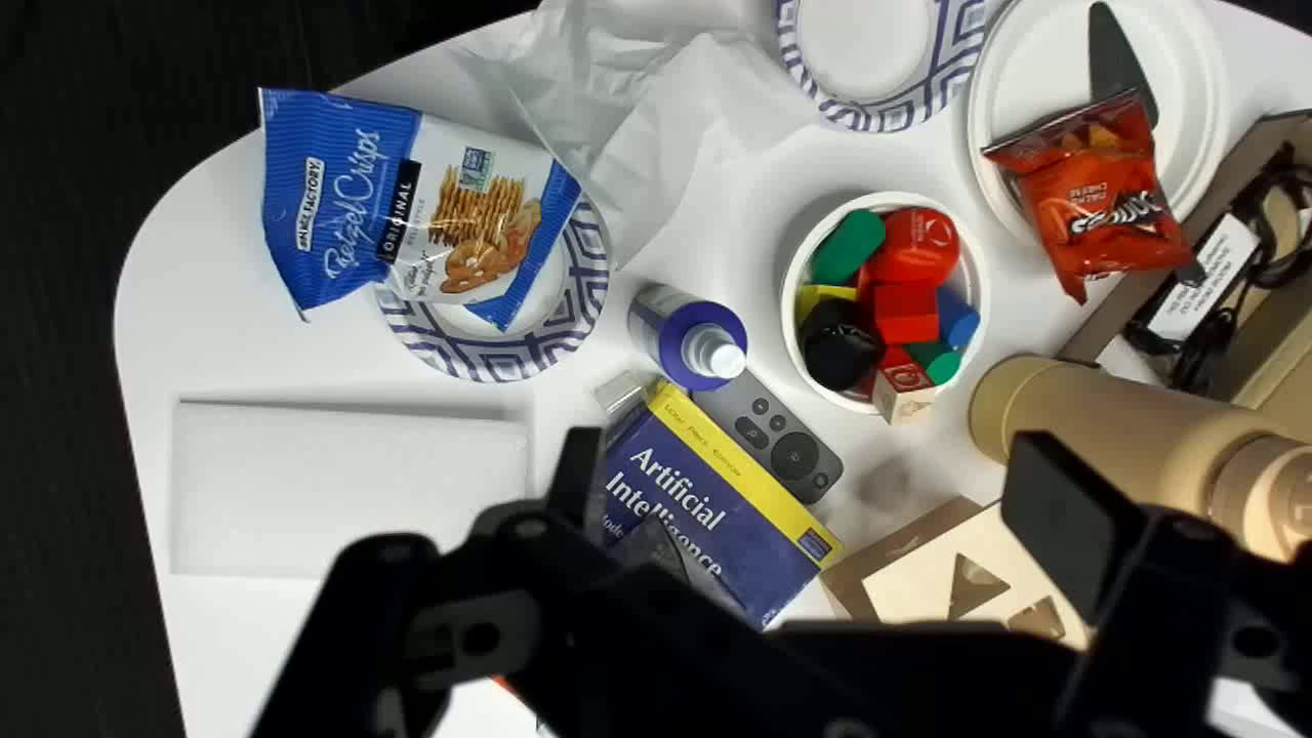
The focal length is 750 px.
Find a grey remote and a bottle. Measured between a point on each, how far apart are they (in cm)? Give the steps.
Grey remote: pixel (740, 406), depth ≈ 56.8 cm
Bottle: pixel (685, 329), depth ≈ 41.0 cm
Offset in the image plane ≈ 6.8 cm
Depth offset = 56.8 − 41.0 = 15.8 cm
Distance = √(offset in the image plane² + depth offset²) = √(6.8² + 15.8²) = 17.2 cm
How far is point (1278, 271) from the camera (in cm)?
63.1
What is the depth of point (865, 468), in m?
0.606
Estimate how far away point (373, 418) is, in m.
0.513
